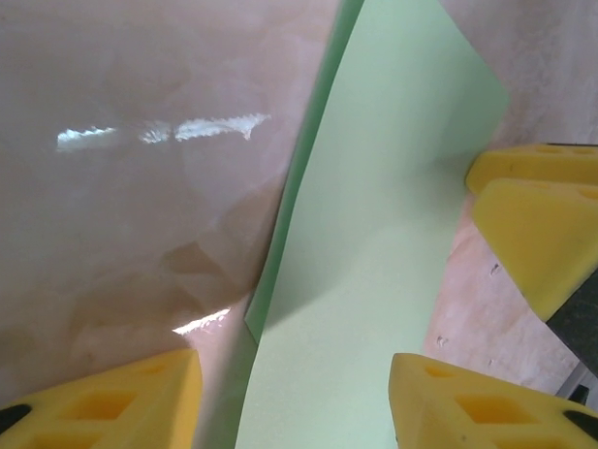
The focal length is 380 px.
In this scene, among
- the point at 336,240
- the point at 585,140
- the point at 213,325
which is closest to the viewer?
the point at 213,325

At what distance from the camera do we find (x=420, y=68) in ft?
0.41

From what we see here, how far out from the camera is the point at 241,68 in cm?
8.4

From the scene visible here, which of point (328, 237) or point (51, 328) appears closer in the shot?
point (51, 328)

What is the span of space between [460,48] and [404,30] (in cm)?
3.4

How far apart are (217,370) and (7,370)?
47 mm

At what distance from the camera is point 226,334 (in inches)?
3.92

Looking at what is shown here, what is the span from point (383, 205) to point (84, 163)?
3.56 inches

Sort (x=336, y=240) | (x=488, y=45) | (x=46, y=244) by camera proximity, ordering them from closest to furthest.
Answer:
1. (x=46, y=244)
2. (x=336, y=240)
3. (x=488, y=45)

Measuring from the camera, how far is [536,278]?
0.10 metres

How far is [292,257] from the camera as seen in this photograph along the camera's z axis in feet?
0.35

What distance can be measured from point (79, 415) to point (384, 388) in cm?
12.6

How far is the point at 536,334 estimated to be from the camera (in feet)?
0.96

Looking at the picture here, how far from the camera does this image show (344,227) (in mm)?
119

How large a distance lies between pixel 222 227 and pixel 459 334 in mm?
157

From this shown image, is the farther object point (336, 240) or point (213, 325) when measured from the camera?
point (336, 240)

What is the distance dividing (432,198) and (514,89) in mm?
70

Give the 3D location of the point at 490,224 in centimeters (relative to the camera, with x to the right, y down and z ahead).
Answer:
(6.1, 0.0, 12.2)

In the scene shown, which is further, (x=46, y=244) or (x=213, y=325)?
(x=213, y=325)

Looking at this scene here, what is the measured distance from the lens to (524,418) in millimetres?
64

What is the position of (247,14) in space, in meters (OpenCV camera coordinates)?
(-0.011, -0.045, 0.082)

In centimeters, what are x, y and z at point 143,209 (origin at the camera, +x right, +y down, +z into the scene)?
(-3.2, -0.3, 7.8)

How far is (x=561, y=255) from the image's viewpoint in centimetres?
9.4
